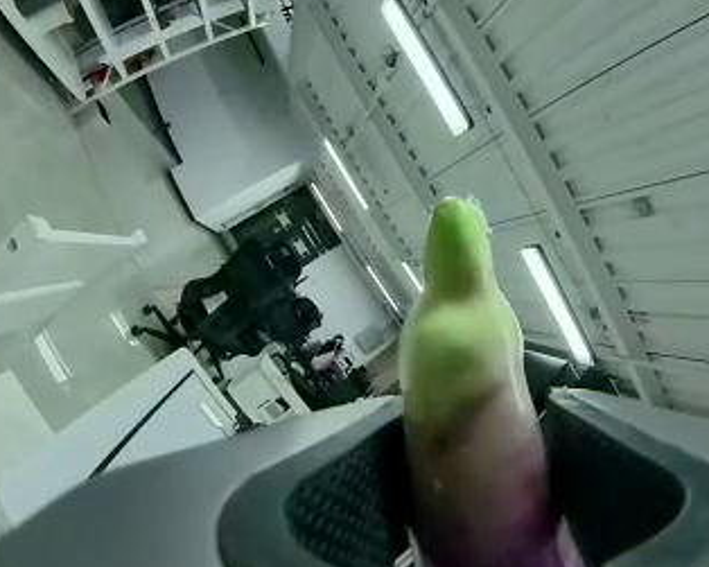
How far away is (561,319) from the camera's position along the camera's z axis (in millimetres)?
2388

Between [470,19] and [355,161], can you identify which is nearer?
[470,19]

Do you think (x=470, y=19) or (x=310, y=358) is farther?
(x=310, y=358)

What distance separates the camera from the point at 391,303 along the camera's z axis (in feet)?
17.722

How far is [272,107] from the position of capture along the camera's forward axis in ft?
16.664

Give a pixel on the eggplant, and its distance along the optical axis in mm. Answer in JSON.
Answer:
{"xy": [482, 516], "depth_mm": 89}

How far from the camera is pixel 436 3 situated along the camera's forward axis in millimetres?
1829

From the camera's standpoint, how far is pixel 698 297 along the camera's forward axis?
4.751ft

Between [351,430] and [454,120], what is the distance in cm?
245.0

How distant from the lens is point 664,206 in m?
1.372

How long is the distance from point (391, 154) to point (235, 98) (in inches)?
115.15

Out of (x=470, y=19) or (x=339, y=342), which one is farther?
(x=339, y=342)

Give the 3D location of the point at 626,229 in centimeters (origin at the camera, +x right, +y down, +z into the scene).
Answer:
(174.0, -31.8, 172.4)

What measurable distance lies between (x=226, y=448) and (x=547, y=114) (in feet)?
7.816

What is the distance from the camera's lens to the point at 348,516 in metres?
0.088

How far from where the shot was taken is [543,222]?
241.2cm

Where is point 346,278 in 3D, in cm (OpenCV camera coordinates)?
(-12.6, -6.8, 545.1)

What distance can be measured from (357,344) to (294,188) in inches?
102.10
